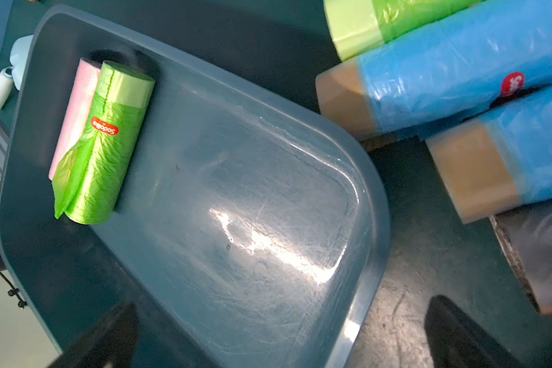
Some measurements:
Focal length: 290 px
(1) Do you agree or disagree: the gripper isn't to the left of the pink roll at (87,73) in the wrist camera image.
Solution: agree
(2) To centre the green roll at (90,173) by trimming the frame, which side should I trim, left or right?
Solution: right
